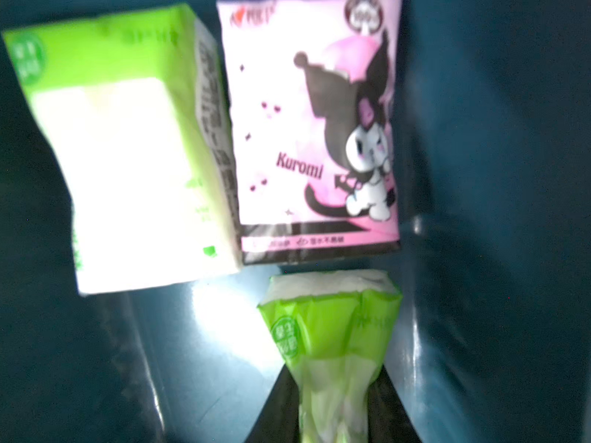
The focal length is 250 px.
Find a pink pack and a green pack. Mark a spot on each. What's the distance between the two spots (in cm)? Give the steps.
Pink pack: pixel (309, 54), depth: about 6.6 cm
Green pack: pixel (120, 79), depth: about 6.4 cm
Gap across the image: about 4.9 cm
Depth gap = 6.6 - 6.4 = 0.2 cm
Straight-line distance = sqrt(gap across the image^2 + depth gap^2) = sqrt(4.9^2 + 0.2^2) = 4.9 cm
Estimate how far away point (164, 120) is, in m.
0.066
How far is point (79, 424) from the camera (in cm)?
9.0
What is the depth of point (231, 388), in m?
0.121
